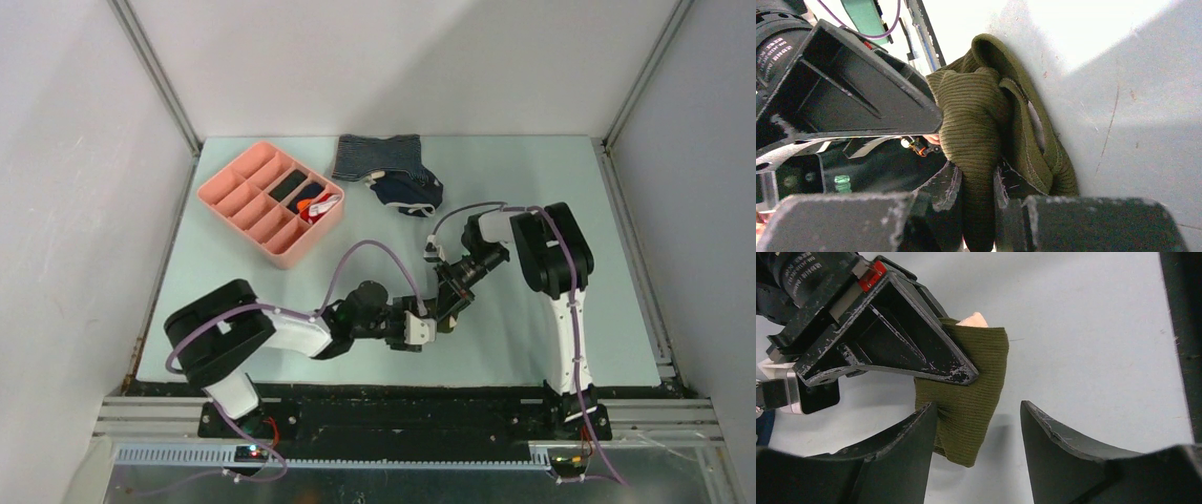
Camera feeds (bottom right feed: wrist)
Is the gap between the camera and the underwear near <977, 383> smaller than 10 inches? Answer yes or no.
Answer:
yes
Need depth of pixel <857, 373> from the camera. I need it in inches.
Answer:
7.7 inches
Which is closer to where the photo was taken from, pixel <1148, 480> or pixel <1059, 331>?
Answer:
pixel <1148, 480>
